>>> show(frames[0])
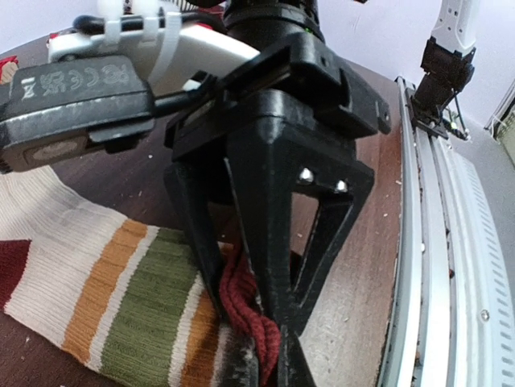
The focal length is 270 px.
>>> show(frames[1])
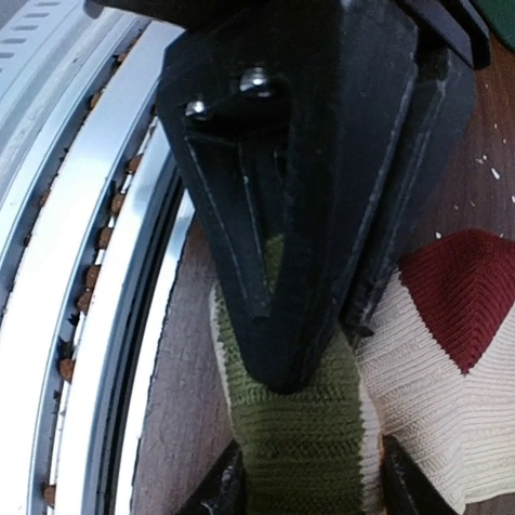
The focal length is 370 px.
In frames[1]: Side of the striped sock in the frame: right.
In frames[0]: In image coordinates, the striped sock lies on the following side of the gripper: left.
